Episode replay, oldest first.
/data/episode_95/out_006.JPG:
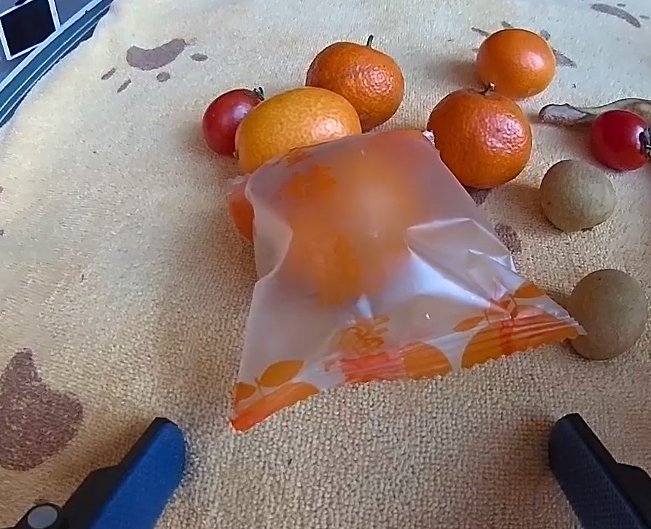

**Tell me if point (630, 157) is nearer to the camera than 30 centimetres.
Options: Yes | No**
Yes

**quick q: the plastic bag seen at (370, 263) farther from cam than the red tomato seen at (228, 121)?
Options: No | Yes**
No

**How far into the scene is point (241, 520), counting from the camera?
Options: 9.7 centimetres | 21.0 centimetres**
9.7 centimetres

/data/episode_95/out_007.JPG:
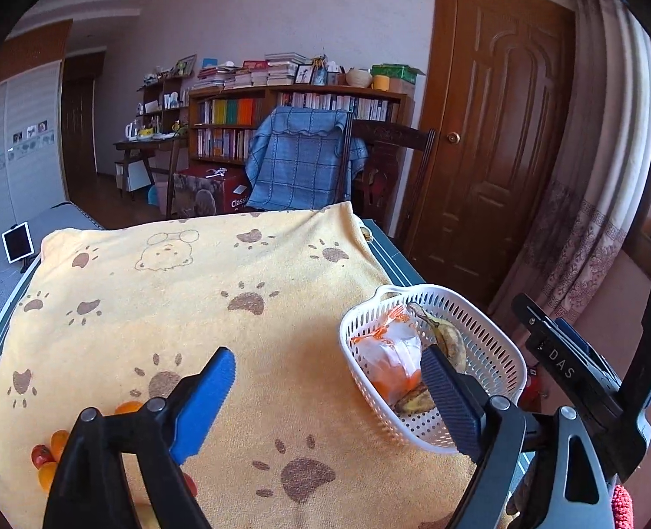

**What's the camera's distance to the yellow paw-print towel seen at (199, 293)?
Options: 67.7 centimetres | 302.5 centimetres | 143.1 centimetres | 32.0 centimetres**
32.0 centimetres

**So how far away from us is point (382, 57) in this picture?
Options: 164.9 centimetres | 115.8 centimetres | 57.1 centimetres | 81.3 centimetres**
115.8 centimetres

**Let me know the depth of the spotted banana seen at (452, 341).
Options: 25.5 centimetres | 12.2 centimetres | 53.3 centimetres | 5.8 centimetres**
25.5 centimetres

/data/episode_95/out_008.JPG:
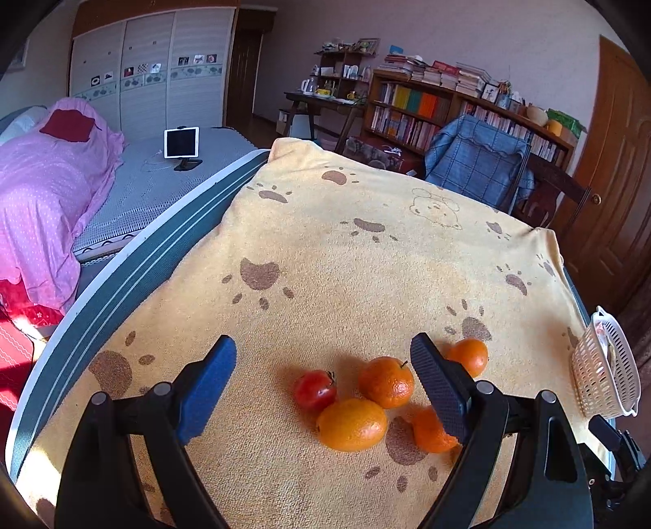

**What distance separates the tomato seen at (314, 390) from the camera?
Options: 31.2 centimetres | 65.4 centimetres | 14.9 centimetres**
14.9 centimetres

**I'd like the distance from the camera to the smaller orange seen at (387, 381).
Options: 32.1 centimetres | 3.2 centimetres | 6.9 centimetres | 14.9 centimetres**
14.9 centimetres

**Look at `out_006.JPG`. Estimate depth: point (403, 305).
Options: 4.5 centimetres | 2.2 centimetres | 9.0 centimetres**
9.0 centimetres

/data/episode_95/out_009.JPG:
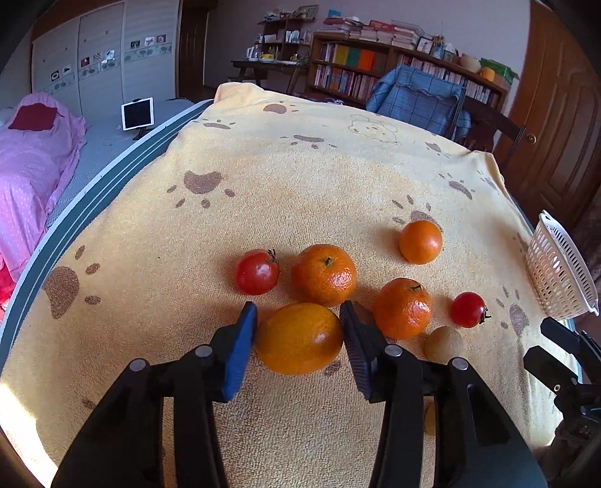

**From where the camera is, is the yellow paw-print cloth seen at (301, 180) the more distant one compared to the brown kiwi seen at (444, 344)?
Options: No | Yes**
Yes

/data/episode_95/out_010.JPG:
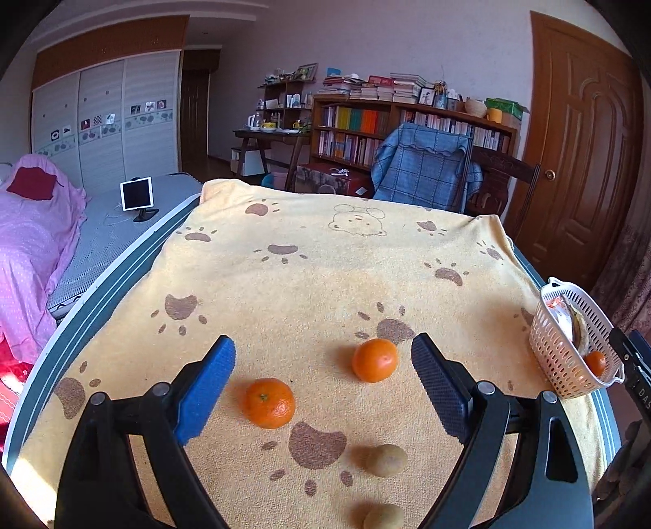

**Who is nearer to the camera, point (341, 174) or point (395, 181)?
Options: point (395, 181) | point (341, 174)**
point (395, 181)

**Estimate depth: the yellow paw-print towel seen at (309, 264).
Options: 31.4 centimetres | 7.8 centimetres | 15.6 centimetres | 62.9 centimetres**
31.4 centimetres

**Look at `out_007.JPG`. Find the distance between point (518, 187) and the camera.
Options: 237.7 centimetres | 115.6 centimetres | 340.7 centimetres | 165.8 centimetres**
115.6 centimetres

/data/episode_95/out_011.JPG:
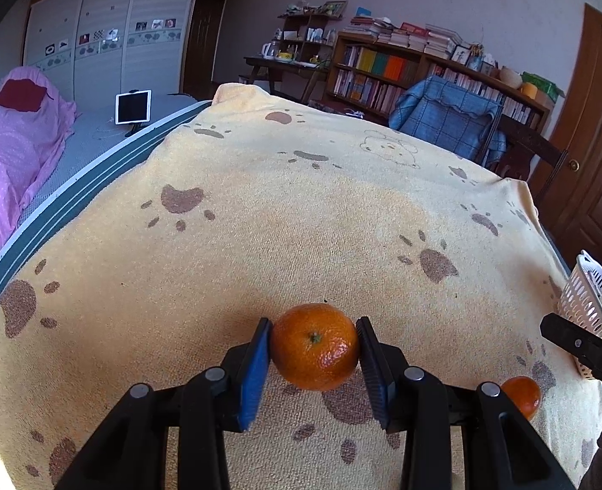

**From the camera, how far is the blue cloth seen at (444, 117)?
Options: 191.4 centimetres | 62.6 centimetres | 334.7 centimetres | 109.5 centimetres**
109.5 centimetres

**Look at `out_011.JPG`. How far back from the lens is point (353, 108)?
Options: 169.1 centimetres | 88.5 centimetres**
169.1 centimetres

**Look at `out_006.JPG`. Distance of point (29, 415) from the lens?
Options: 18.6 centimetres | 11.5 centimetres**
11.5 centimetres

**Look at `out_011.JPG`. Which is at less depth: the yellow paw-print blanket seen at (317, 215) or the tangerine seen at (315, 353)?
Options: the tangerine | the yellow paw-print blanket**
the tangerine

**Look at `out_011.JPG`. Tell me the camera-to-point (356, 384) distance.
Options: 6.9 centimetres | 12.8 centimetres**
12.8 centimetres

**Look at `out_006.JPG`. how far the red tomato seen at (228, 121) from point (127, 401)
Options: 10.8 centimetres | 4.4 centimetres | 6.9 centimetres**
10.8 centimetres

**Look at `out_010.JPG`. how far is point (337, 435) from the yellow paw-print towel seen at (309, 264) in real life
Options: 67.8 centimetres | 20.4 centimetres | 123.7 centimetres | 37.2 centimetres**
20.4 centimetres

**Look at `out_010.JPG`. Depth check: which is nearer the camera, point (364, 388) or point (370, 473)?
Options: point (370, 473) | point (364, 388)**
point (370, 473)

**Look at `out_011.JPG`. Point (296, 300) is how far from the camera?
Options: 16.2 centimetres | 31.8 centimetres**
16.2 centimetres

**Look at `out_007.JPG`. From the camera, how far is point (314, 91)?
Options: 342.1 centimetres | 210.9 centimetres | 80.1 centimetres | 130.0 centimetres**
130.0 centimetres

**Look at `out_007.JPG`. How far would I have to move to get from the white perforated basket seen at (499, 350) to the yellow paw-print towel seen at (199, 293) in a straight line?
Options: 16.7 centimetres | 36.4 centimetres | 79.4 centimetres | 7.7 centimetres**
36.4 centimetres

